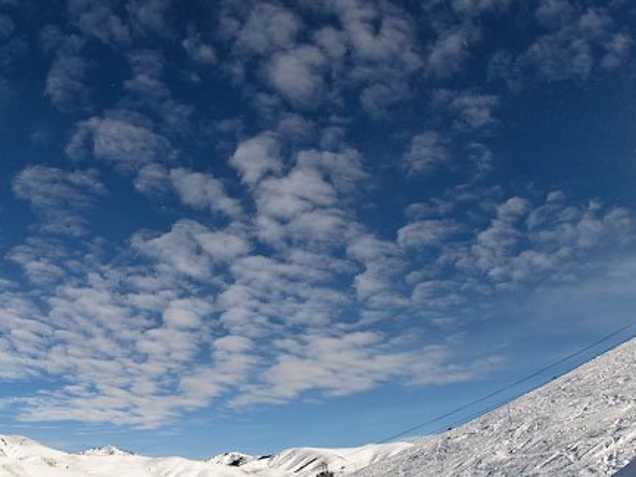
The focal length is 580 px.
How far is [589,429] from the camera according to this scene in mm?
13620

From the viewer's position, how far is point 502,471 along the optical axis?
44.1 feet

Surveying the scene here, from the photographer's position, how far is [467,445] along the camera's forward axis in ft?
56.5

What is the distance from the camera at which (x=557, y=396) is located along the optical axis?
1812 centimetres

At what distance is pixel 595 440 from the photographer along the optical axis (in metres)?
12.7

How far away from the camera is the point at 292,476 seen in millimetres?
54997

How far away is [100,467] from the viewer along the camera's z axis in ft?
132

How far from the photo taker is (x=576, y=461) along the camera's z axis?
11987 millimetres

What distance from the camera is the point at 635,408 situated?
45.6 feet

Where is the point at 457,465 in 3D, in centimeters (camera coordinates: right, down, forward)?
(383, 638, 1545)

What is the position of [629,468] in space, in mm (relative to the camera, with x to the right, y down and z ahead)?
(2810, 2116, 5101)
